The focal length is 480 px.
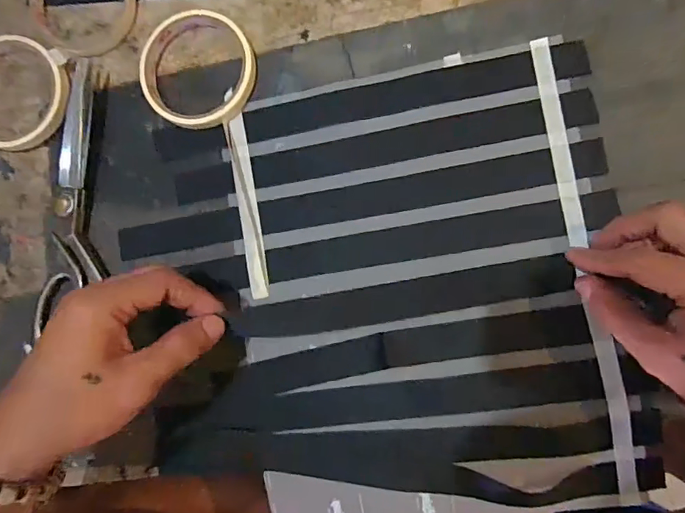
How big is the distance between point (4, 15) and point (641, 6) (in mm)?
493

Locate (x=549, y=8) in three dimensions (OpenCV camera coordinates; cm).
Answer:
(14.7, -17.6, 34.2)

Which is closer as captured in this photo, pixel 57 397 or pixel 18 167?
pixel 57 397

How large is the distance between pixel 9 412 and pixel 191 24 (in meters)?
0.299

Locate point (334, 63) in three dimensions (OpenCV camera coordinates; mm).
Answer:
(-6, -145, 361)

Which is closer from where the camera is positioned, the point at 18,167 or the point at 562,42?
the point at 562,42

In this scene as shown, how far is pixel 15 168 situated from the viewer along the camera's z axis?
38.8 cm

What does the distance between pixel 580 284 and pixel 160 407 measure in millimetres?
312

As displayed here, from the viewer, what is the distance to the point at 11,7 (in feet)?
1.306

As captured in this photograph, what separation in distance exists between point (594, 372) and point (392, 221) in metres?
0.169

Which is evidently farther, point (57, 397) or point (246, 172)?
point (246, 172)

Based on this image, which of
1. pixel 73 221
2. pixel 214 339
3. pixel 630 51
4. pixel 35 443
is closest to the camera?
pixel 35 443

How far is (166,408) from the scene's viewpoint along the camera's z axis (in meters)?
0.361

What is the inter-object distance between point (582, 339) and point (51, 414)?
31.7 centimetres

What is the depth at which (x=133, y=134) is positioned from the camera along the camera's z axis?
0.377 meters

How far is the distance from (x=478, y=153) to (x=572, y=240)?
89 millimetres

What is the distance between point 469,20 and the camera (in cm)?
35.3

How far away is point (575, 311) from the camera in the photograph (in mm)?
318

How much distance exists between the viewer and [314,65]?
0.363 meters

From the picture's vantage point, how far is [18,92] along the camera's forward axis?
0.398 metres

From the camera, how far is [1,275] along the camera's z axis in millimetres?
384

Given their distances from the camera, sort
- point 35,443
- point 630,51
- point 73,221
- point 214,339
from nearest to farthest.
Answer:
point 35,443
point 214,339
point 630,51
point 73,221

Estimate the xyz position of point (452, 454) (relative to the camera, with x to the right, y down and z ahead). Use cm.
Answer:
(7.5, 13.5, 32.7)
